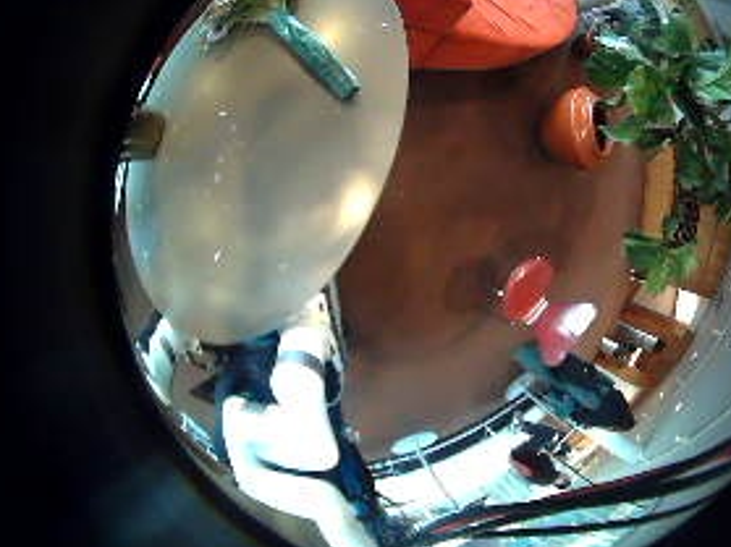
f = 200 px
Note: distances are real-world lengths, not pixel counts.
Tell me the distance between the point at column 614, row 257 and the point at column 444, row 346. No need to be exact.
Straight line: 3.5 meters.
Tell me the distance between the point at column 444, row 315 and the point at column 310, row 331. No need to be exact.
Straight line: 1.2 meters.
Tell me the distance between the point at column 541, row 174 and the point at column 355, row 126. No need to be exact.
Straight line: 1.6 meters.
